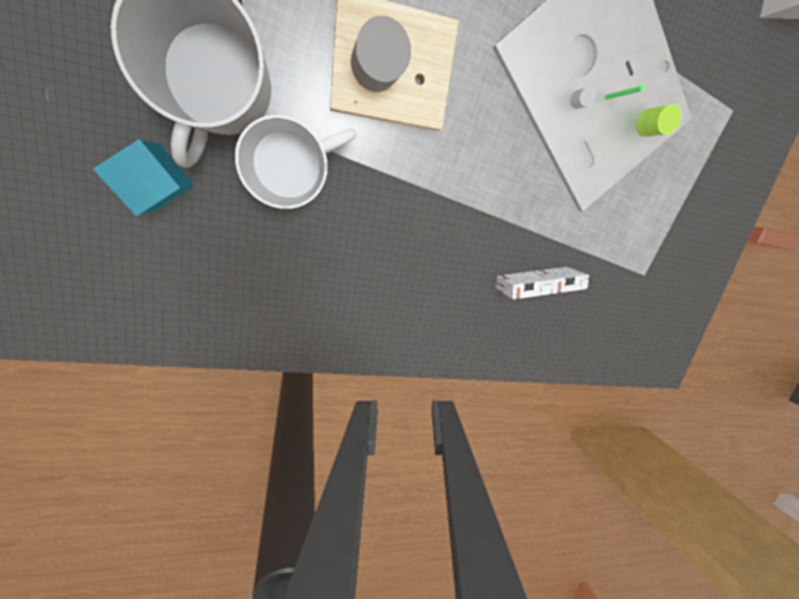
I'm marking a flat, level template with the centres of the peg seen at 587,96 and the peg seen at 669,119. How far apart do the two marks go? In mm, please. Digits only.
101

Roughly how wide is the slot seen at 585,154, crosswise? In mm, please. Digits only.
14

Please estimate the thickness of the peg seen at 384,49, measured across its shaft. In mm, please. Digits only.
46

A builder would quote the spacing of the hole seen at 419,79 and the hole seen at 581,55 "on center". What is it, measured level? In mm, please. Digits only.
184

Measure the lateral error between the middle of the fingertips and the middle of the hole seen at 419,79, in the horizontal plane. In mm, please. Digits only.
184

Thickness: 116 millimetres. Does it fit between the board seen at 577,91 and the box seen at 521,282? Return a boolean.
False

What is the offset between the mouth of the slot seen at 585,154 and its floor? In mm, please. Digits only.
3

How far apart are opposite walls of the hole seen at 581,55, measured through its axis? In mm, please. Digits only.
39

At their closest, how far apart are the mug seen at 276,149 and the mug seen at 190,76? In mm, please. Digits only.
6

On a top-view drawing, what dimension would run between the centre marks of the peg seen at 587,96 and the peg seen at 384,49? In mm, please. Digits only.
228

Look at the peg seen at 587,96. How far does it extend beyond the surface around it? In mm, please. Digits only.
16

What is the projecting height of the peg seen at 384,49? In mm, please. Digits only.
44

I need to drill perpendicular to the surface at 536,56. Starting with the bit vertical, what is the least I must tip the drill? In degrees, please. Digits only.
0

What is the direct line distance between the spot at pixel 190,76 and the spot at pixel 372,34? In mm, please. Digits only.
165

